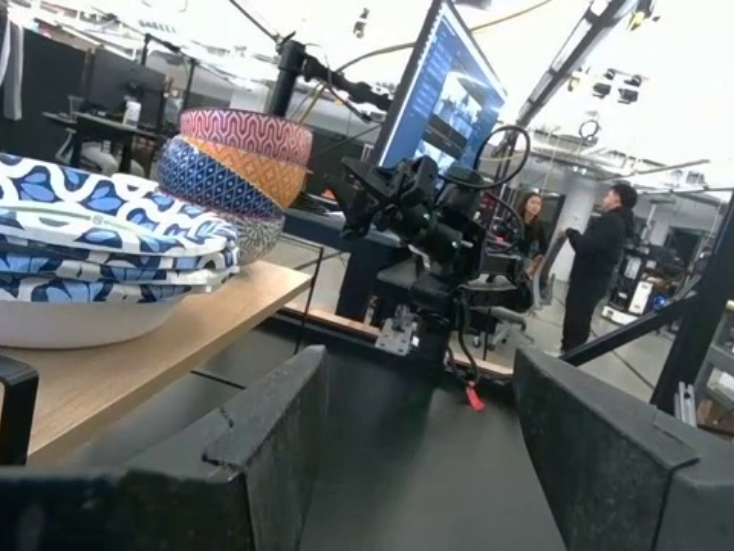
[request] How far away does point x=581, y=84 sit from the point where this was shot (cm)? Tell me briefly.
[reply] The depth is 399.4 cm.
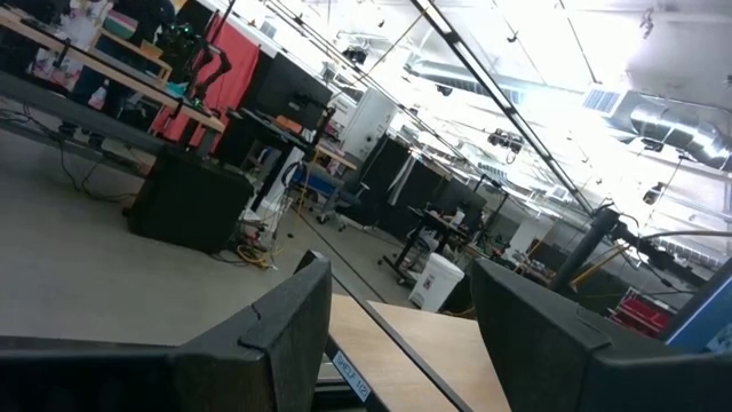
[request] How far away does point x=45, y=313 sit from the point where this was shot (cm)? Tell me briefly.
[reply] The depth is 143.8 cm.
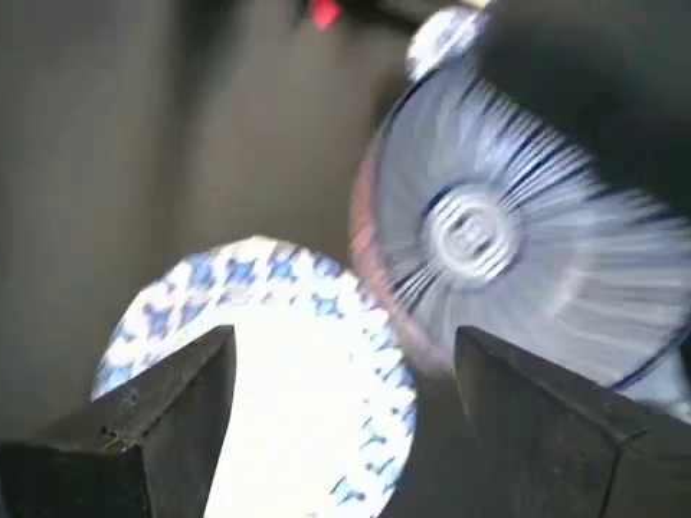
[request] How far away does point x=438, y=382 sit from the point where this was shot (cm)? Tell me briefly.
[reply] The depth is 37.3 cm.
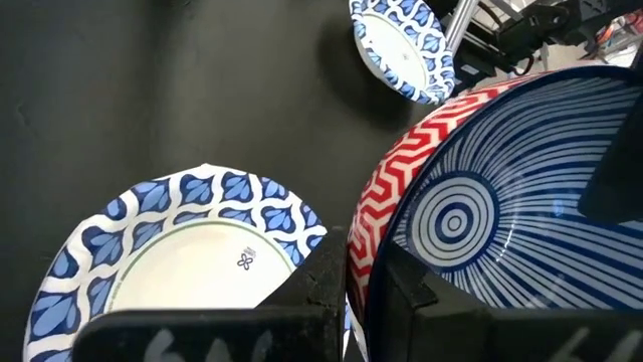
[request] How far away does point x=39, y=113 sit from the point where this was shot (cm)? Tell me briefly.
[reply] The depth is 21.0 cm.
